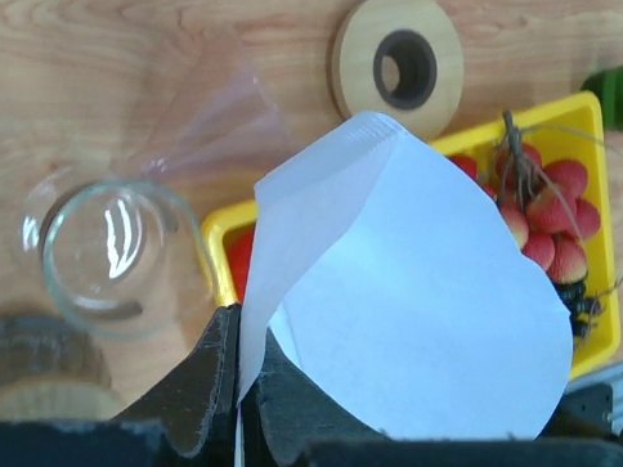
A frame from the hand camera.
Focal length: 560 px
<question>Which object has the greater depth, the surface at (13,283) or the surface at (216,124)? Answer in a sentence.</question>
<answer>Looking at the surface at (13,283) and the surface at (216,124), the one further back is the surface at (216,124).</answer>
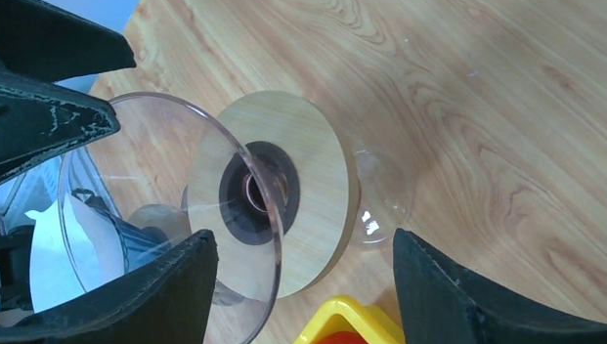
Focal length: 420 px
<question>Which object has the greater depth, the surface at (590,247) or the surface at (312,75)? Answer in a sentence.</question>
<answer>Looking at the surface at (590,247) and the surface at (312,75), the one further back is the surface at (312,75).</answer>
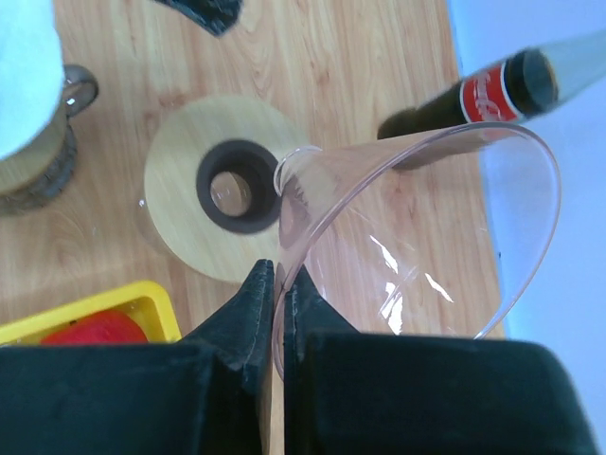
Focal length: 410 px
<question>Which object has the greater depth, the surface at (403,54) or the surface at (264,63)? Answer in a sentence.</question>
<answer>Looking at the surface at (403,54) and the surface at (264,63), the one further back is the surface at (403,54).</answer>
